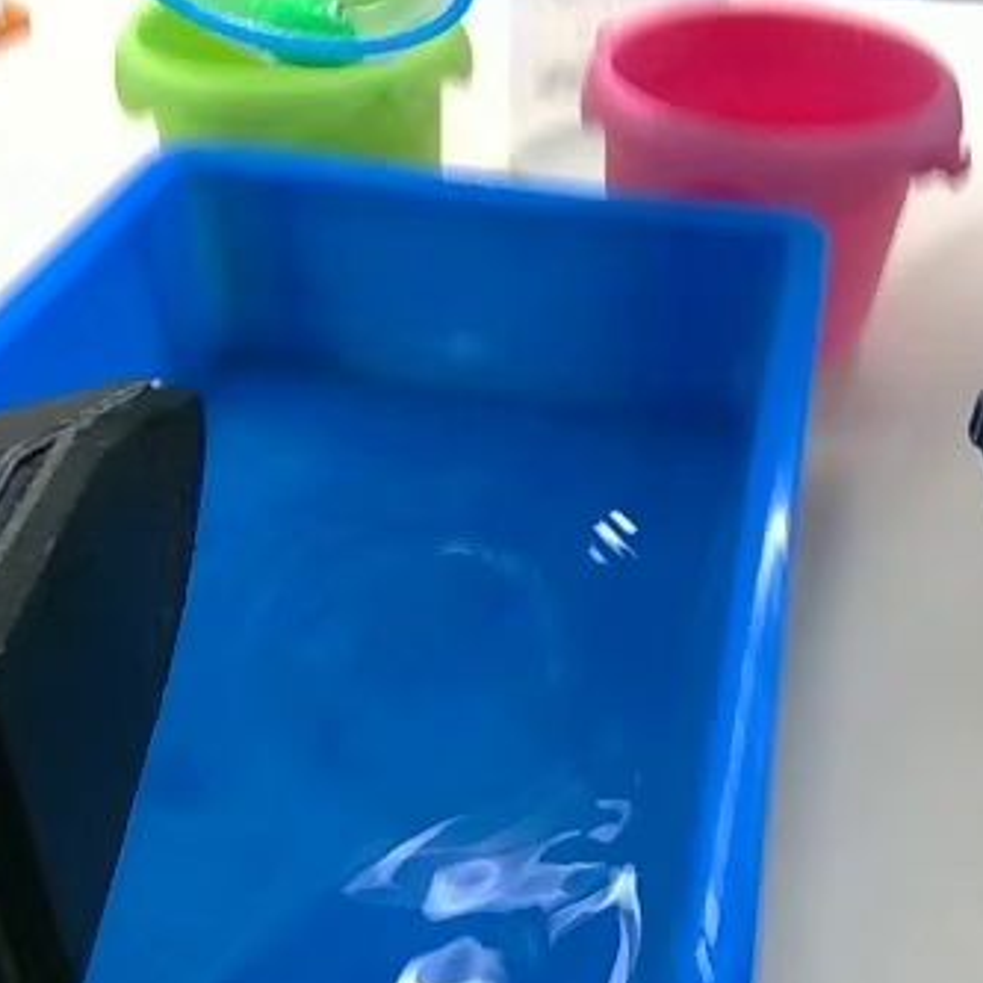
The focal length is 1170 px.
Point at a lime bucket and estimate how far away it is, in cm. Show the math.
Pixel: (205, 87)
Opposite edges: (115, 72), (442, 97)
Size in the image = sqrt((442 - 115)^2 + (97 - 72)^2) = 328 px
Physical size ≈ 10.9 cm
Distance from the camera = focal length * physical size / size in the image = 1170 * 10.9 / 328 = 38.9 cm
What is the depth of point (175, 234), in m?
0.355
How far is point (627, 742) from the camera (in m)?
0.267
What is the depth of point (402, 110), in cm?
38.2
